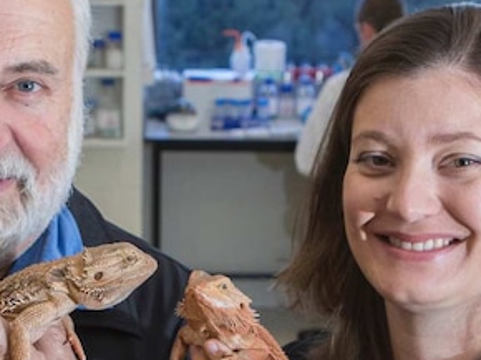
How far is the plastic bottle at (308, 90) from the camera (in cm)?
737.1
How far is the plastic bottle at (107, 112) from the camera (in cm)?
664.8
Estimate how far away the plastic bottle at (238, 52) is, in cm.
743.8
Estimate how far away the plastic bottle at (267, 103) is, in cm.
729.7
